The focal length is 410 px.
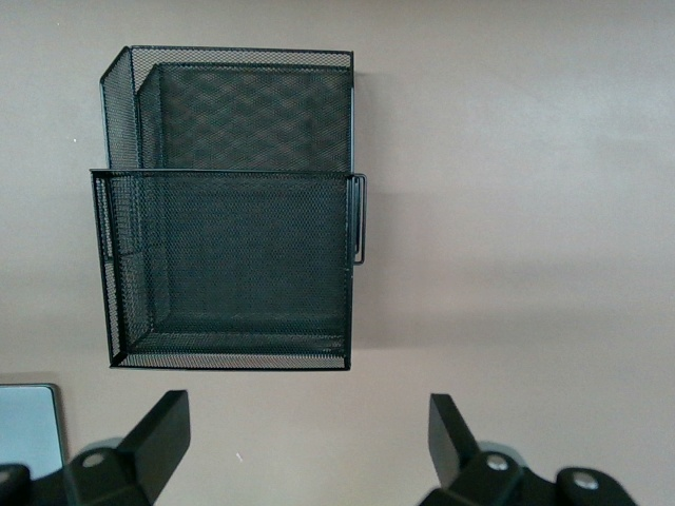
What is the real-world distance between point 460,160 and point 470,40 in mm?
148

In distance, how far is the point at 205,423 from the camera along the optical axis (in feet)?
1.941

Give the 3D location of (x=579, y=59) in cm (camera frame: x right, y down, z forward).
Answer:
(30.3, -24.7, 51.2)

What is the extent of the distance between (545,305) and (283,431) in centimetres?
41.8

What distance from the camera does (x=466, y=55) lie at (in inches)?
20.05

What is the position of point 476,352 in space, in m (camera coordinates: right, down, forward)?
(0.193, 0.140, 0.579)

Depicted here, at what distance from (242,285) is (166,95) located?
0.259m

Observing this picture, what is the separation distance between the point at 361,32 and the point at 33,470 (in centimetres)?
76.3

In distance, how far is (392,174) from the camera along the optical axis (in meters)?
0.534

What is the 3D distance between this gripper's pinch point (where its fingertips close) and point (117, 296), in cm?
34.1

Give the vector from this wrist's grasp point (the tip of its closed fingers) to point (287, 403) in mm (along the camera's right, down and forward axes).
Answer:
(-65, 155, 424)

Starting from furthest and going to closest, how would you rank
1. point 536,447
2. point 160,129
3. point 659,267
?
1. point 536,447
2. point 659,267
3. point 160,129

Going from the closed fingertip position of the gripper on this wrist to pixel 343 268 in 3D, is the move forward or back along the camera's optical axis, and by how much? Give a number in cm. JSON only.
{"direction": "forward", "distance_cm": 38.3}

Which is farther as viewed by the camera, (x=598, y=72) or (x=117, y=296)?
(x=598, y=72)

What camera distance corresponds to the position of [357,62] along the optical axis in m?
0.510

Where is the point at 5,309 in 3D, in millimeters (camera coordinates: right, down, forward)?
(-461, 76, 557)

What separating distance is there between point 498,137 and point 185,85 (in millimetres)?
404

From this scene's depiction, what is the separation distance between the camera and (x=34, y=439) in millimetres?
584

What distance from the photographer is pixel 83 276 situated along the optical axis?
0.551 meters

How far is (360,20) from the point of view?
19.71 inches

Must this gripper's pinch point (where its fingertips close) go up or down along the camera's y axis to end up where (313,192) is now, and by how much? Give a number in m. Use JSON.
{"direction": "up", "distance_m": 0.140}

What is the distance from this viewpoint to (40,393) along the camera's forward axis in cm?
57.1

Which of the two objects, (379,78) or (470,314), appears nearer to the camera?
(379,78)

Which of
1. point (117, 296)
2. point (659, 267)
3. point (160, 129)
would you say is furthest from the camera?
point (659, 267)

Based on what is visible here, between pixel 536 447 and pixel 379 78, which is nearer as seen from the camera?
pixel 379 78

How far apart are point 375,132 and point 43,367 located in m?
0.566

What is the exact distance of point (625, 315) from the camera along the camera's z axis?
0.572 metres
